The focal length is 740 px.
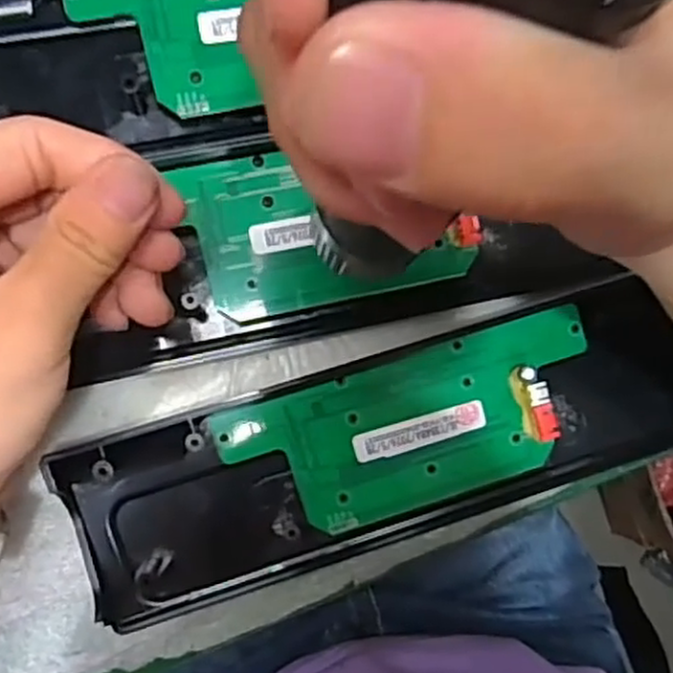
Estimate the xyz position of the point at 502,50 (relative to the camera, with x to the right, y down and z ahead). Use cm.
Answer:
(1.7, -2.9, 8.2)

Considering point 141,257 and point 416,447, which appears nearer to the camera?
point 141,257

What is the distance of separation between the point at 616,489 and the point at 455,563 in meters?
0.685

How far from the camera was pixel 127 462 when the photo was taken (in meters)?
0.261

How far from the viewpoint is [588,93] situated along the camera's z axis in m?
0.083

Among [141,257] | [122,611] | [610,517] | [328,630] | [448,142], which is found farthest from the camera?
[610,517]

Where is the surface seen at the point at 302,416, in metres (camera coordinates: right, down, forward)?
(-0.012, 0.029, 0.260)

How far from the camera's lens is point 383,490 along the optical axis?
262 mm

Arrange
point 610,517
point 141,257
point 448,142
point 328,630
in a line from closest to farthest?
point 448,142 < point 141,257 < point 328,630 < point 610,517

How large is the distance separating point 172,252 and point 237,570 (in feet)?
0.375

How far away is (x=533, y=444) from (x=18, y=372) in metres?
0.172

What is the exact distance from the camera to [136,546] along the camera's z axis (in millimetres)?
260

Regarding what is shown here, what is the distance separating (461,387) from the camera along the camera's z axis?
267 millimetres

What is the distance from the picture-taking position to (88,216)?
0.204m

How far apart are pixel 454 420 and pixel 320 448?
0.050 m

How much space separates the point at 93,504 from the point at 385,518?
0.335 feet

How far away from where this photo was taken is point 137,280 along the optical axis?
0.225m

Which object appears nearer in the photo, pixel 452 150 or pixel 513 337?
pixel 452 150

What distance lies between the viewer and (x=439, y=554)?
1.389ft

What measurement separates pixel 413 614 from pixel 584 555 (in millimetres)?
140

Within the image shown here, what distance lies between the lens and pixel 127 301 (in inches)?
8.86

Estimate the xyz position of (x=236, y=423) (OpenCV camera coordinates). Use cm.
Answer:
(-3.4, 3.1, 25.7)
